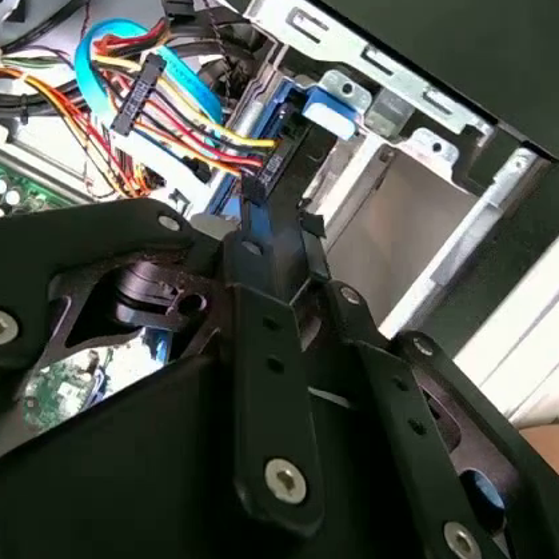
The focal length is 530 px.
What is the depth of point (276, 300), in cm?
10.1
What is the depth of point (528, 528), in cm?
8.4
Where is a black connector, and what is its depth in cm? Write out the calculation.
Position in the image: (144, 83)
Edge pixels: (118, 134), (159, 56)
Span in pixels = √((159 - 118)² + (134 - 56)²) = 88 px
True span ≈ 2.6 cm
Depth = focal length × true span / span in pixels = 530 × 2.6 / 88 = 15.7 cm
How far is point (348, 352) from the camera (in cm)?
10.2
